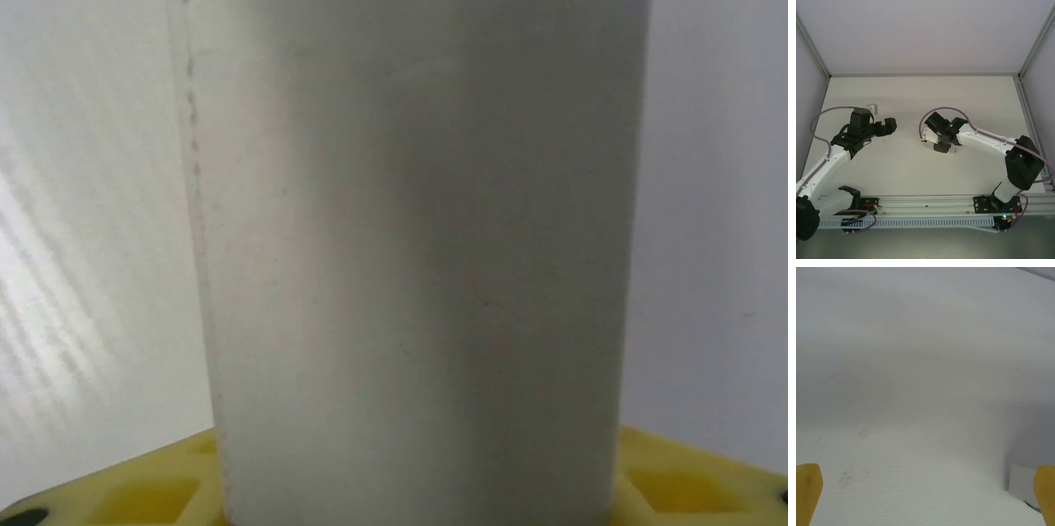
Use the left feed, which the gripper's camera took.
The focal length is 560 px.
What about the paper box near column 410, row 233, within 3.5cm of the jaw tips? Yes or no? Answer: no
